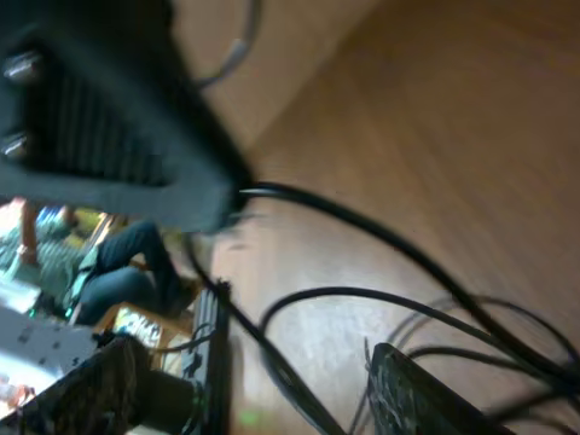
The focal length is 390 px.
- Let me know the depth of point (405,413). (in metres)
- 0.076 m
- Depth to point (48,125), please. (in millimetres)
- 100 mm
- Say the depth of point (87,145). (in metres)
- 0.098 m
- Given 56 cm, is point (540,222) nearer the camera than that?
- yes
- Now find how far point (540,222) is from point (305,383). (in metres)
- 0.239 m
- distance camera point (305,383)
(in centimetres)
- 37.5 cm
